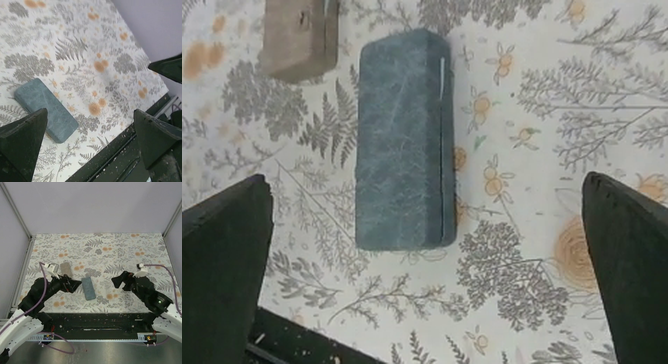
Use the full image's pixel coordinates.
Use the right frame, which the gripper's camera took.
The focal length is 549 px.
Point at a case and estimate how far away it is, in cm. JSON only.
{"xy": [404, 140], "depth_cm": 38.7}
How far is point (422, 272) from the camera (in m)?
0.395
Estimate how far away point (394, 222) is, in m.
0.375
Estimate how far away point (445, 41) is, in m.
0.416
